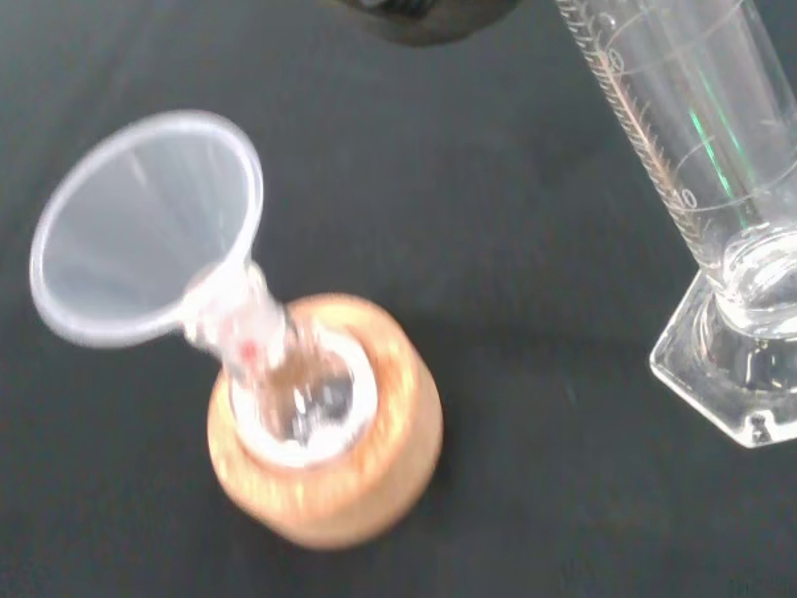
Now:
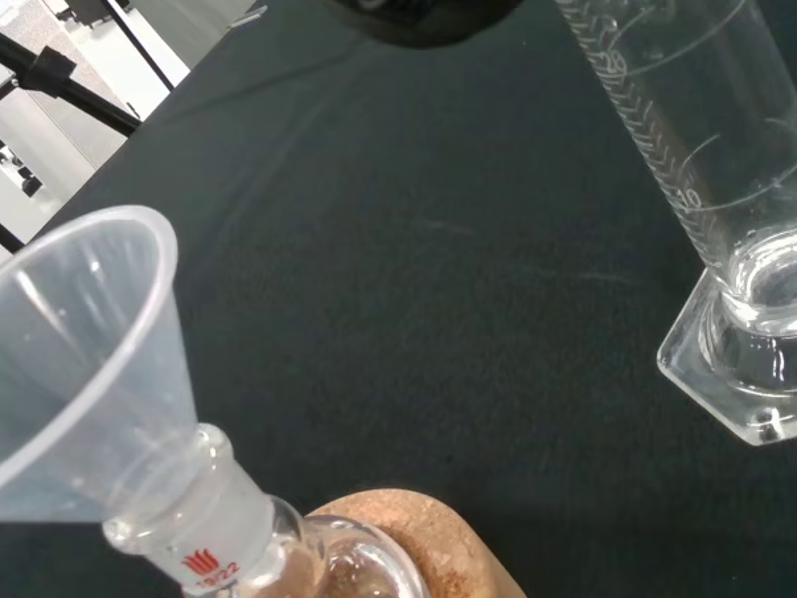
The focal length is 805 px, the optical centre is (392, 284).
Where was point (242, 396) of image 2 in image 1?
hidden
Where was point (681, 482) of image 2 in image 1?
[537, 302]
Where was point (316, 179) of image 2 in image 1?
[243, 2]
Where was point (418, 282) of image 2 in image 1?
[347, 125]
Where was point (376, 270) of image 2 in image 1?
[308, 108]
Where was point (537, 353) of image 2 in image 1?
[444, 200]
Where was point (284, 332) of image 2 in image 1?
hidden
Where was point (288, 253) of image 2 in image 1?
[223, 78]
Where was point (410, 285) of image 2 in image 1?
[340, 127]
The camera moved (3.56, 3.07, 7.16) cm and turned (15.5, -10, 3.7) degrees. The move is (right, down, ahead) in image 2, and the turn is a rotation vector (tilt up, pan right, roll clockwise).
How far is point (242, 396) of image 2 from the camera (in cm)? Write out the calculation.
Same point in image 1: hidden, so can't triangulate
Depth by eye: about 33.2 cm
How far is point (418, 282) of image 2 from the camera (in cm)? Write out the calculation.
Same point in image 1: (347, 125)
Lens distortion: small
Without the rotation = (347, 125) rotated by (-15.5, 10, -3.7) degrees = (485, 344)
Parallax in x = 485 - 418 = 67 px
Pixels from centre = 485 - 392 = 93 px
Depth = (focal length * move right - pixels from centre * move ahead) / parallax = (805 * 3.56 - 93 * 7.16) / 67 = (2865.8 - 665.88) / 67 = 2199.92 / 67 = 32.8 cm
